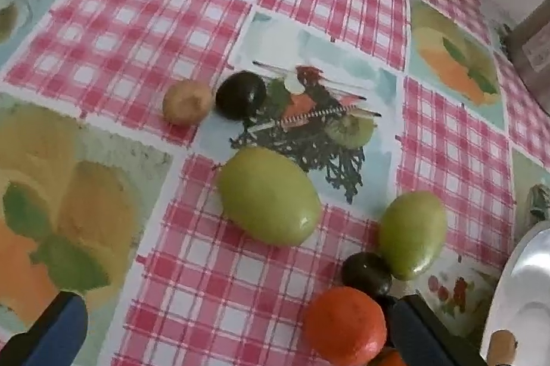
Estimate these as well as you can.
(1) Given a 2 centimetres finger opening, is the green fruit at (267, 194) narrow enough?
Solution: No.
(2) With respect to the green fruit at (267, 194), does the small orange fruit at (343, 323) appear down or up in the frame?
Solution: Down.
